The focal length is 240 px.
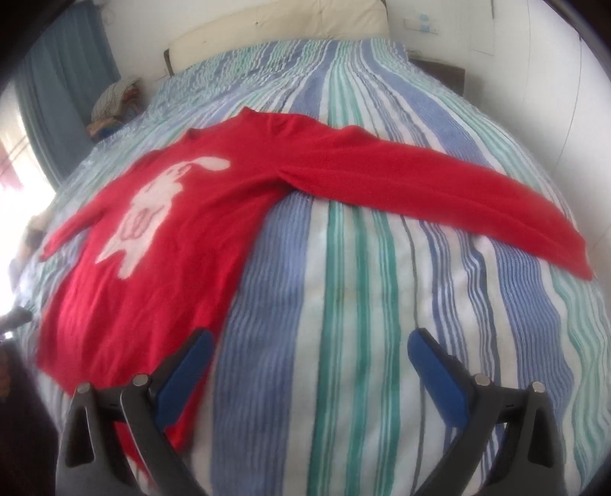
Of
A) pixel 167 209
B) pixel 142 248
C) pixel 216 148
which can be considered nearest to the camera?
pixel 142 248

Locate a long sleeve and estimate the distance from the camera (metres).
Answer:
(438, 190), 0.167 metres

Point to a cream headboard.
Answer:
(286,30)

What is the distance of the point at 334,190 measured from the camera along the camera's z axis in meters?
0.191

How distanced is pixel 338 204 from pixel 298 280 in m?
0.077

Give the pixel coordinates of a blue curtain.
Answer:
(64,95)

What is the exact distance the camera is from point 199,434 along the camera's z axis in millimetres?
107

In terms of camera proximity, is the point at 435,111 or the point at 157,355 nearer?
the point at 157,355

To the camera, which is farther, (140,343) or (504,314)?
(140,343)

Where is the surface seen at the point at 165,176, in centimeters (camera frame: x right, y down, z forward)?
(-21.8, -13.1, 29.5)

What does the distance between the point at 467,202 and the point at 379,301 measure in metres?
0.112

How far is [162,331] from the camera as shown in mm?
144

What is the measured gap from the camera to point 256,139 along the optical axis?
0.275m

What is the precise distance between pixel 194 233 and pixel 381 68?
0.752 m

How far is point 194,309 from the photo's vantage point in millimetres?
151

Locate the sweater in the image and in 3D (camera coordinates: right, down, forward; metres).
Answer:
(183, 237), at (-0.116, -0.023, 0.197)

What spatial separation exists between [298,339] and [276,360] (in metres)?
0.018

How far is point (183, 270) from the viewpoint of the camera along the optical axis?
0.571ft

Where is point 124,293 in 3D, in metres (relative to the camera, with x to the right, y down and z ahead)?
(-0.174, 0.031, 0.172)

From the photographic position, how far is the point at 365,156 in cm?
21.0

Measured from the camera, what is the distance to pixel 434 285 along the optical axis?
13.5cm
